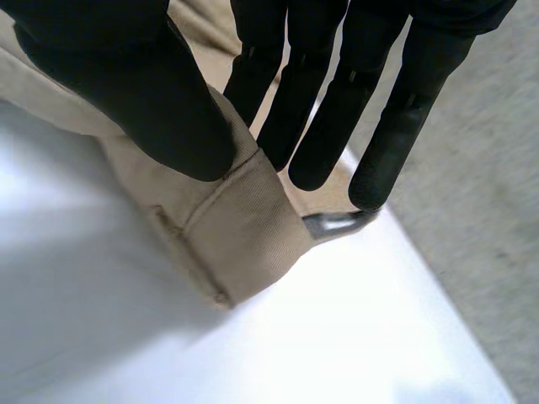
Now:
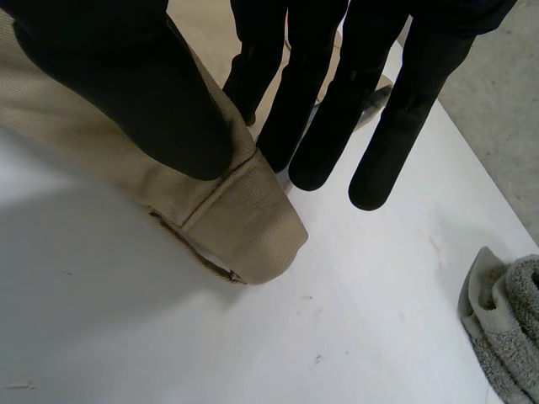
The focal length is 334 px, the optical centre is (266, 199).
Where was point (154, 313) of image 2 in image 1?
out of view
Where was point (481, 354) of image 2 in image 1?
out of view
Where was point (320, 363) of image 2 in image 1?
out of view
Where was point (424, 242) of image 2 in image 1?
out of view
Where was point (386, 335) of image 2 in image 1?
out of view
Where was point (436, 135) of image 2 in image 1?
[390, 257]
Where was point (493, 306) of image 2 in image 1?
out of view
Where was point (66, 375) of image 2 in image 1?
out of view
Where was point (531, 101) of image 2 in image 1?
[483, 222]
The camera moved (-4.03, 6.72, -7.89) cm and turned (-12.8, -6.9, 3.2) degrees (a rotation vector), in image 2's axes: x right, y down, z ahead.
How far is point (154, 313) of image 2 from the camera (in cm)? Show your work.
Match in image 1: out of view, so can't triangulate
Estimated depth: about 14.3 cm
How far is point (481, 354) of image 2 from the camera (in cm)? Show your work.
Match in image 1: out of view, so can't triangulate
Estimated depth: about 28.5 cm
